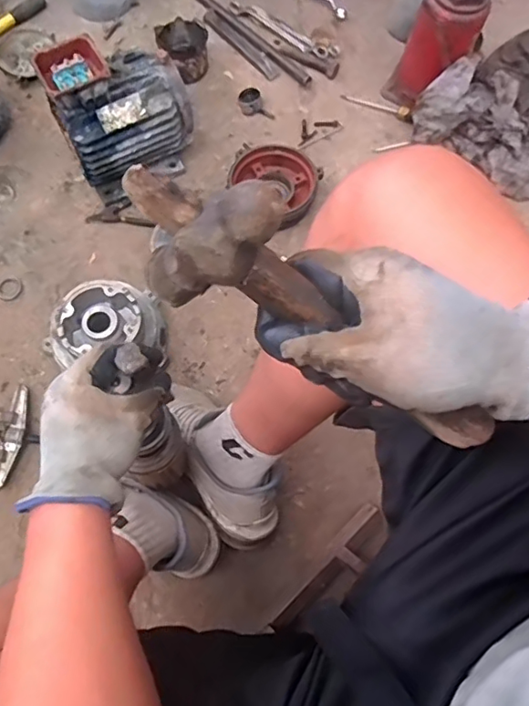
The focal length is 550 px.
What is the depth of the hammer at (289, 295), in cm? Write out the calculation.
Edge pixels: (151, 252), (495, 423)
Physical span across the view ≈ 22.9 cm
Span in pixels = √((495 − 151)² + (423 − 252)²) = 384 px
Distance = focal length × physical span / span in pixels = 550 × 22.9 / 384 = 32.8 cm
